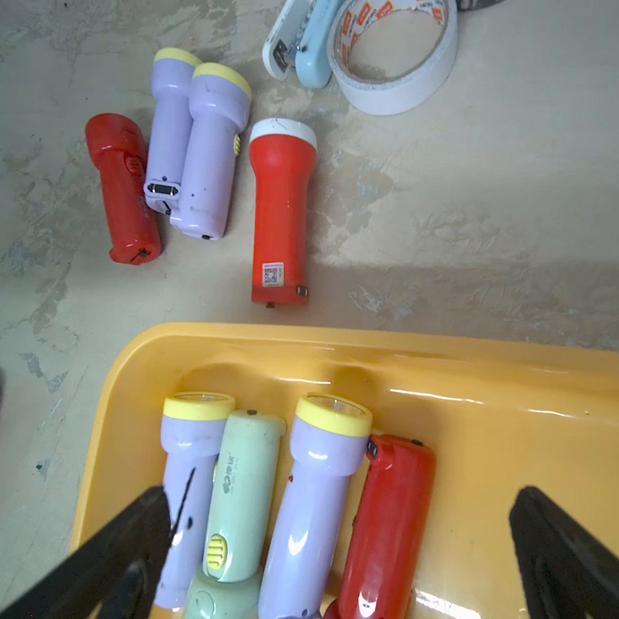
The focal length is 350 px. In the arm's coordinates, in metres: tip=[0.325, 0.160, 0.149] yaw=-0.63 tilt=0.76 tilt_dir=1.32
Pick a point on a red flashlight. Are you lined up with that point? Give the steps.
Red flashlight: pixel (283, 140)
Going straight down, the gripper lands at: (407, 458)
Gap right in the image ≈ -0.073 m
Gap up in the image ≈ 0.185 m
Image right, in the arm's axes = (cos(yaw), sin(yaw)) = (cos(-0.63), sin(-0.63)) = (0.808, -0.589)
Image up, in the arm's axes = (-sin(yaw), cos(yaw)) = (0.589, 0.808)
Move = gap right × image right + gap up × image up = -0.073 × (0.808, -0.589) + 0.185 × (0.589, 0.808) = (0.050, 0.192) m
New position = tip + move = (0.325, 0.160) + (0.050, 0.192) = (0.375, 0.352) m
Distance to move = √(0.050² + 0.192²) = 0.198 m
Lined up (within 0.02 m)? 0.198 ≥ 0.02, so no
